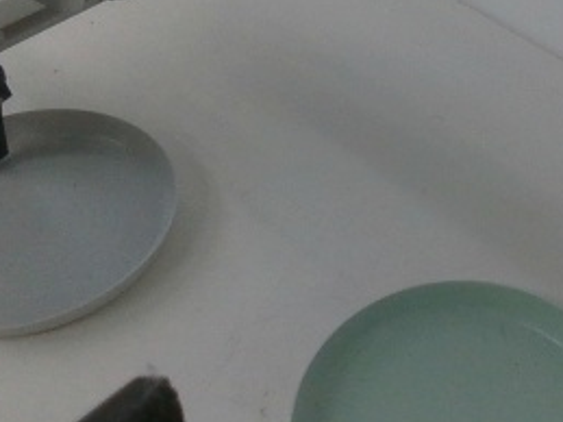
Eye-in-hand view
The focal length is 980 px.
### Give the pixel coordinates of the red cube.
Red cube not found

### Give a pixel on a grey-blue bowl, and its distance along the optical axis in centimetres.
(x=27, y=225), 65.6cm

